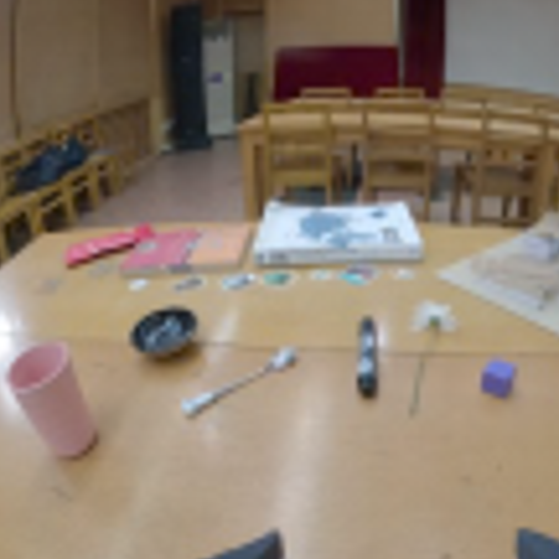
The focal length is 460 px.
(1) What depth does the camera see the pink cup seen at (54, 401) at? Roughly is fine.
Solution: Roughly 15 inches.
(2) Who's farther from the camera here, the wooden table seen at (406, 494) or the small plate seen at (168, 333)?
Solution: The small plate, by depth.
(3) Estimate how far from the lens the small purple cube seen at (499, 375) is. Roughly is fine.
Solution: 17 inches, roughly.
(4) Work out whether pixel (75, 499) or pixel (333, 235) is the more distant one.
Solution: Pixel (333, 235) is the more distant one.
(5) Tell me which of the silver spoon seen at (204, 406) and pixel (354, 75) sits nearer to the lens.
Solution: That would be the silver spoon seen at (204, 406).
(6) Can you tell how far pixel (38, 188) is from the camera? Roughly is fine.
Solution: Roughly 127 inches from the viewpoint.
